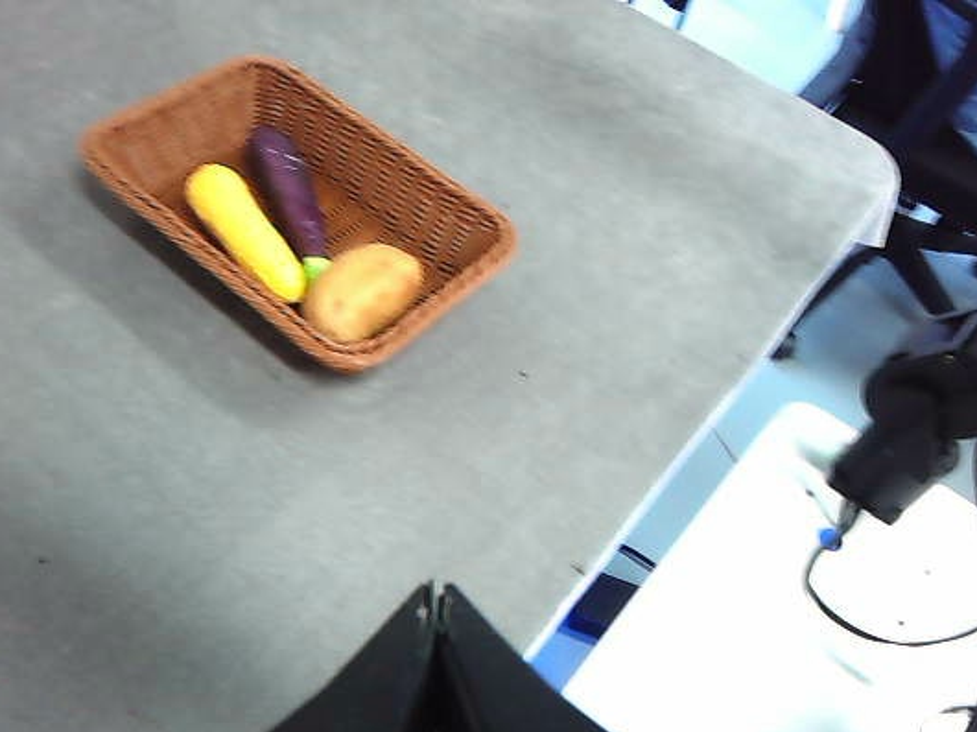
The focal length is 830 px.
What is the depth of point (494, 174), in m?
0.741
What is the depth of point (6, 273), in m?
0.607
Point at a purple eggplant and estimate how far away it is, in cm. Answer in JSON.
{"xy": [281, 174], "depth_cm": 64.7}
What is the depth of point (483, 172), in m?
0.740
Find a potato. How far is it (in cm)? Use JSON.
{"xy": [371, 284], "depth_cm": 57.8}
